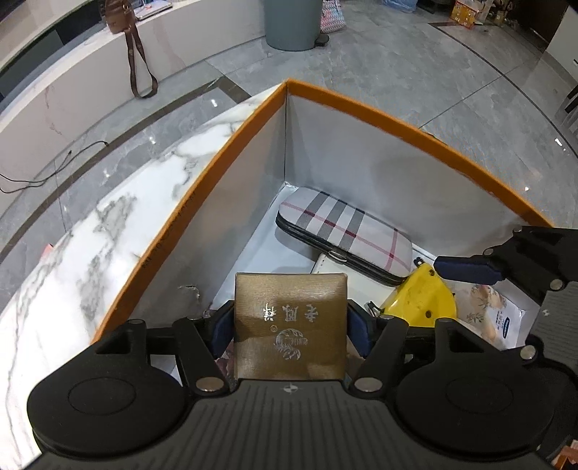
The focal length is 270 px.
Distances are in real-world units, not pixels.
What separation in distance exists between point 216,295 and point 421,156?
0.171 metres

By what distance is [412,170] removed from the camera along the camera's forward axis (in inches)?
6.31

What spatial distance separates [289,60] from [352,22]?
2.045ft

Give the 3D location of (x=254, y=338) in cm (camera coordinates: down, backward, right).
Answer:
(4.0, -10.5, -1.4)

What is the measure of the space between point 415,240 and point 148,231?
232 millimetres

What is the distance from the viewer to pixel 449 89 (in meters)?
0.912

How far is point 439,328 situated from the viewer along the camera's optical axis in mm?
82

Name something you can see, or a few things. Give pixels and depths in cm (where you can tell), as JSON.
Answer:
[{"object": "plaid hard case", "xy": [346, 231]}, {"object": "orange-rimmed box", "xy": [361, 105]}, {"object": "white marble table", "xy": [108, 224], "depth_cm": 22.1}, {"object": "gold-brown carton", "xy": [290, 325]}, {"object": "white packet", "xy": [505, 314]}]

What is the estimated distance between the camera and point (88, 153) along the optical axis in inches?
30.06

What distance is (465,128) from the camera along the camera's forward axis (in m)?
0.822

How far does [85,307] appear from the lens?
19.1 centimetres

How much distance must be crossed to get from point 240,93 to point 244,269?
2.804 feet

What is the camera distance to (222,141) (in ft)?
0.836

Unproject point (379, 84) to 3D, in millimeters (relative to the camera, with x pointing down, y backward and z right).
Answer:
(-611, -885, 350)

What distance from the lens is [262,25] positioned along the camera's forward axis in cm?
94.6

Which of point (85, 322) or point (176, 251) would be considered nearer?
point (176, 251)

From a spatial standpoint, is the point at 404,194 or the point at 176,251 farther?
the point at 404,194

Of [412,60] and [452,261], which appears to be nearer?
[452,261]
